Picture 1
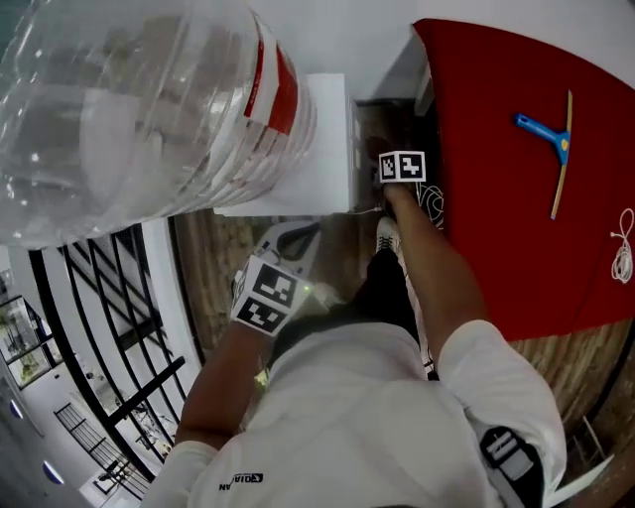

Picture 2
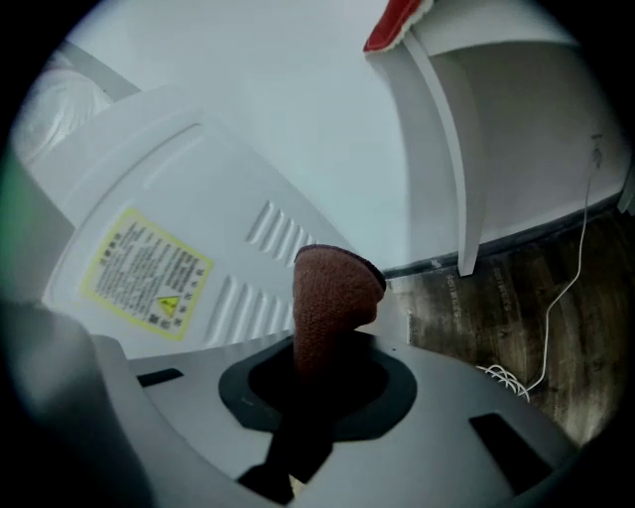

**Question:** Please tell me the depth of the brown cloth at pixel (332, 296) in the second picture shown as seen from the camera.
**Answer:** 3.2 inches

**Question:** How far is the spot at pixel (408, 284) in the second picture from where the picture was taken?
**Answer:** 24.0 inches

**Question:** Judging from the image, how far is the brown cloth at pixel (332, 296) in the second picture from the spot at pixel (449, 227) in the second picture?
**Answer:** 19.7 inches

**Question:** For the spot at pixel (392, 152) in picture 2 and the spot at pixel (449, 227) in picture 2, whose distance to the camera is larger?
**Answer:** The spot at pixel (449, 227) in picture 2

